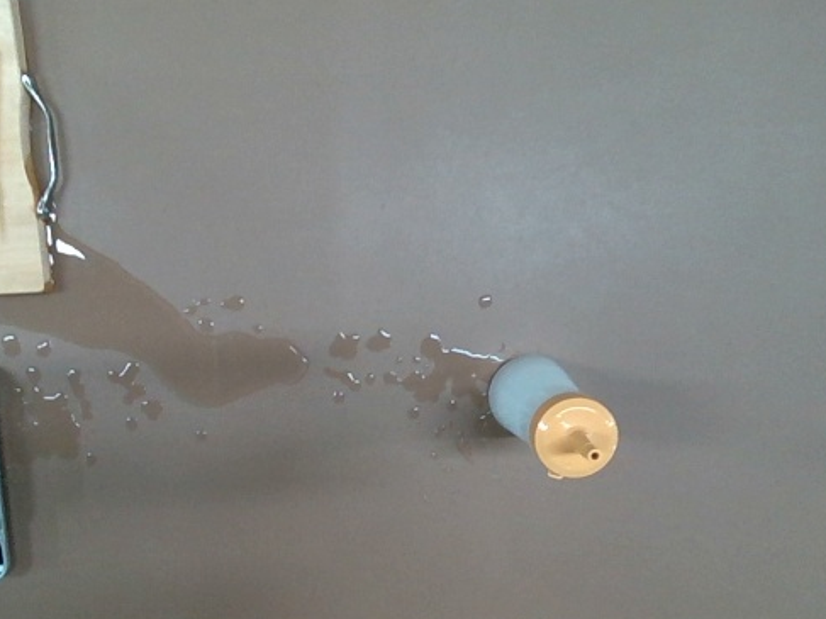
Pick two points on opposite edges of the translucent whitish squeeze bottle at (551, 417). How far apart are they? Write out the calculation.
Real span ≈ 4.8 cm
Edges: (527, 441), (579, 390)
Apparent span = √((579 − 527)² + (441 − 390)²) = 73 px
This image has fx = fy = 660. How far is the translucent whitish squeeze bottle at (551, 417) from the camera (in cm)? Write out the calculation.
Depth = focal length × real span / apparent span = 660 × 4.8 / 73 = 43.4 cm
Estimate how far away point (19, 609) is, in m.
0.64
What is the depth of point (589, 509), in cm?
59.1
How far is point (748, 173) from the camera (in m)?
0.53
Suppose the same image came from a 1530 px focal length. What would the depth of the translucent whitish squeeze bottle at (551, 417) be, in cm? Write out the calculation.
Depth = focal length × real span / apparent span = 1530 × 4.8 / 73 = 100.6 cm
